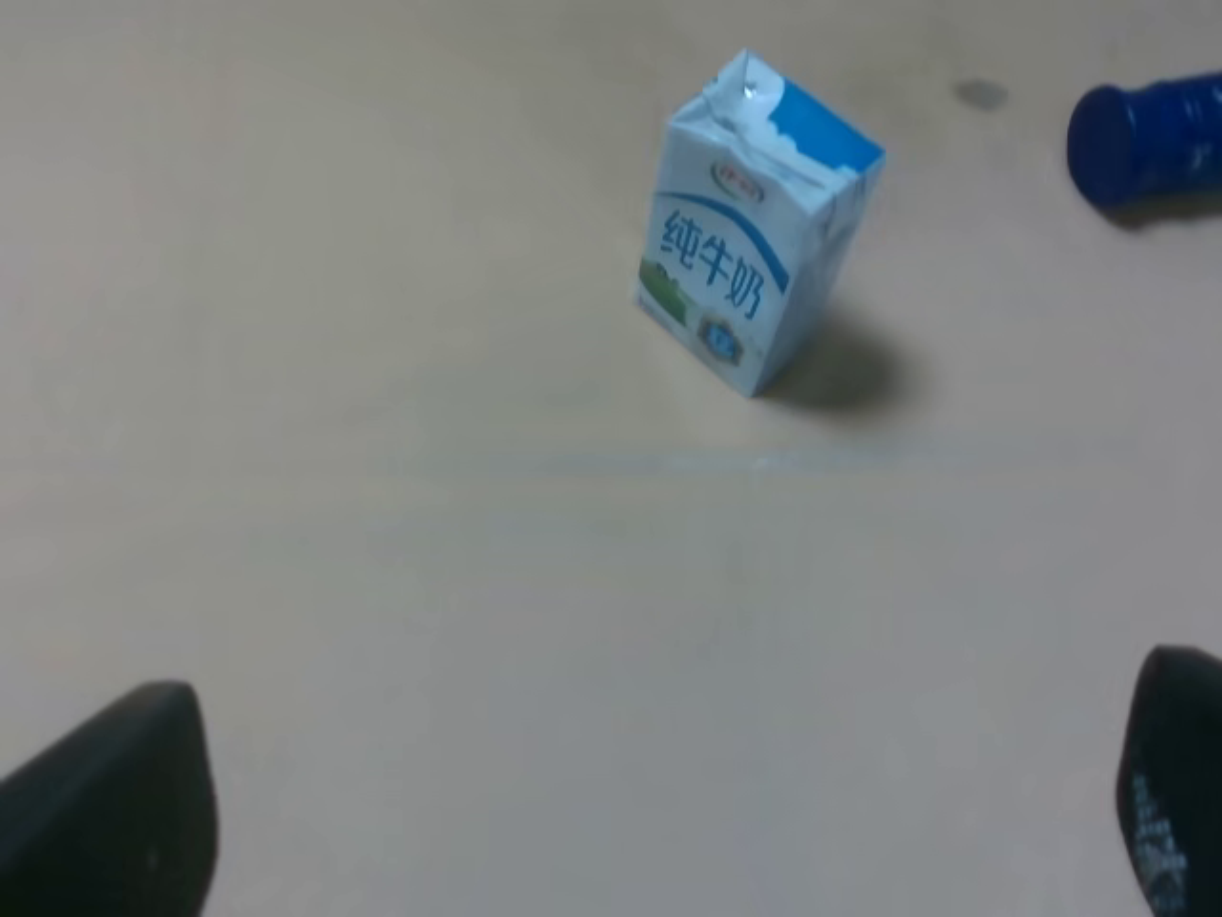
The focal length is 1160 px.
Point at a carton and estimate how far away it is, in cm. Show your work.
Location: (758, 230)
Opposite edges: (660, 159), (831, 284)
Apparent span = sqrt((831 - 660)^2 + (284 - 159)^2) = 212 px
Actual span: about 7.7 cm
Depth = focal length * actual span / apparent span = 1160 * 7.7 / 212 = 42.1 cm
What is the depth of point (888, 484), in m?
0.442
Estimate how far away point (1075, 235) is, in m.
0.505
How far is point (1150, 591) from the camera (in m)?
0.430
